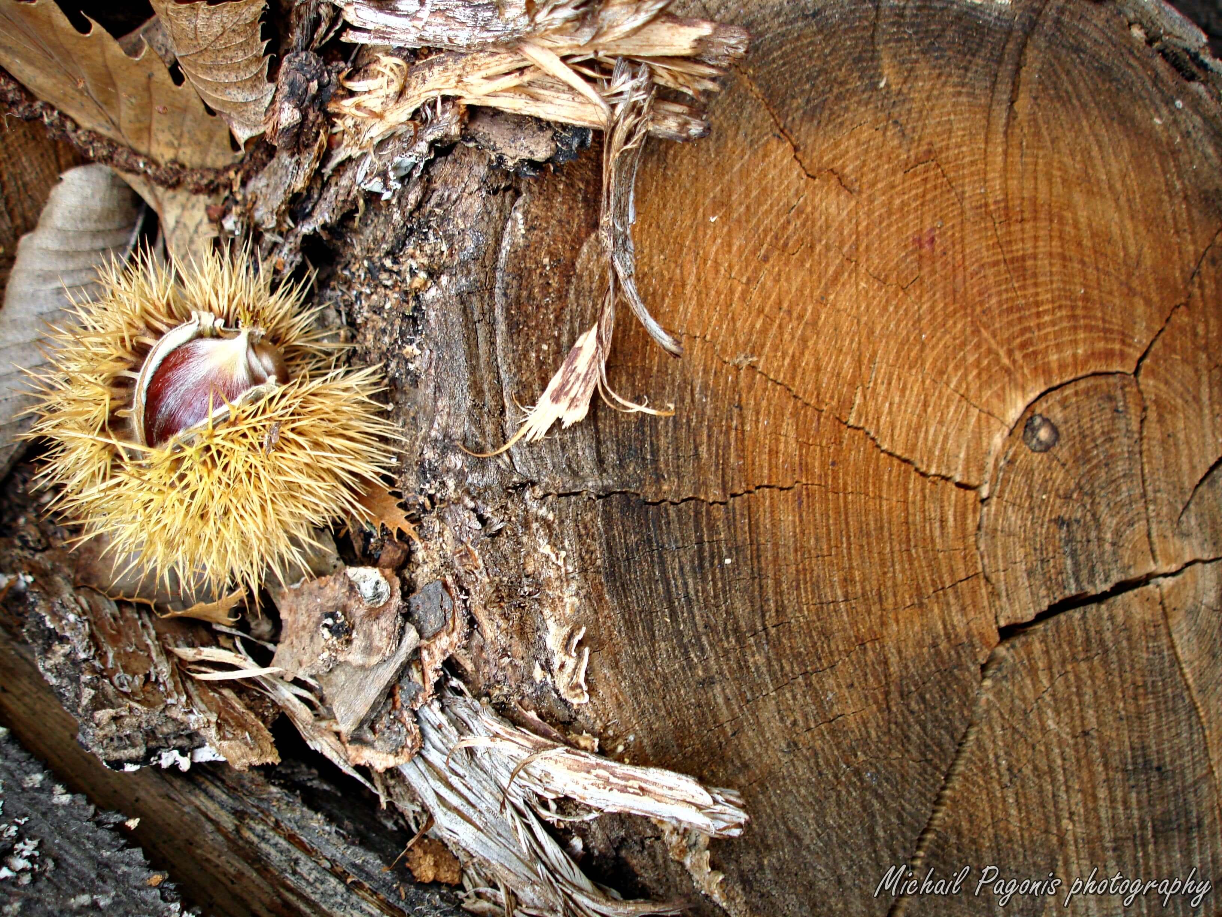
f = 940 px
[request] How wide is the wood chip at <364, 684>, so I know how far to open the claw?
[reply] The wood chip at <364, 684> is approximately 10 millimetres in width.
[request] Estimate the actual length of the curled wood shaving at <620, 278>.
[reply] The length of the curled wood shaving at <620, 278> is about 61 millimetres.
[request] How far away from the viewer does the dried brown leaf at <180, 218> sit?
[reply] Relative to the camera, the dried brown leaf at <180, 218> sits at a depth of 211 millimetres.
